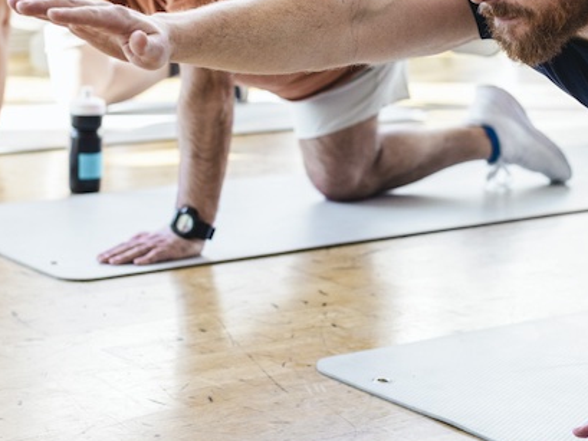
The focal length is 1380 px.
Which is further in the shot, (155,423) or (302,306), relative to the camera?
(302,306)

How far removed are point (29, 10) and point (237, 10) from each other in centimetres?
29

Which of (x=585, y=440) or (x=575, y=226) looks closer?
(x=585, y=440)

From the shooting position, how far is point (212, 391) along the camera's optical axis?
1.94m

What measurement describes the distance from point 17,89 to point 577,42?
3495 mm

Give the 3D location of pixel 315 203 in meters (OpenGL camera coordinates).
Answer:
(0.05, 0.04, -3.23)

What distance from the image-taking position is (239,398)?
6.26 ft

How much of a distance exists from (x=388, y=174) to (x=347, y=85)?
0.30m

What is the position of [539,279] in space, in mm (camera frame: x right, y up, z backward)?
(467, -112, -2603)

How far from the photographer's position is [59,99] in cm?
432

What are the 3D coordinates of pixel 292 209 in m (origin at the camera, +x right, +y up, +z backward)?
(0.00, 0.03, -3.16)

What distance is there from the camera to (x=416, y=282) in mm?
2566

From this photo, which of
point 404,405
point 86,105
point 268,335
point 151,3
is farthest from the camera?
point 86,105

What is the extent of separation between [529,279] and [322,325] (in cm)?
52

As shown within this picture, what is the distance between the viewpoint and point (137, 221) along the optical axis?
2.99m

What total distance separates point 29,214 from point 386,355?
121 centimetres

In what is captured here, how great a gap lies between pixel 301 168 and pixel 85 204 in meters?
0.74

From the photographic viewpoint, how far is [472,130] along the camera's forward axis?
11.1 feet

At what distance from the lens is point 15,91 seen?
16.0 feet

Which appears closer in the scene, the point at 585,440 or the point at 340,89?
the point at 585,440

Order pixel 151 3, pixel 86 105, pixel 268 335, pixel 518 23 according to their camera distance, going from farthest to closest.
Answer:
pixel 86 105 > pixel 151 3 > pixel 268 335 > pixel 518 23

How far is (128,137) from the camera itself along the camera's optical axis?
4066mm

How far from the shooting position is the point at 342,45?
1679 millimetres
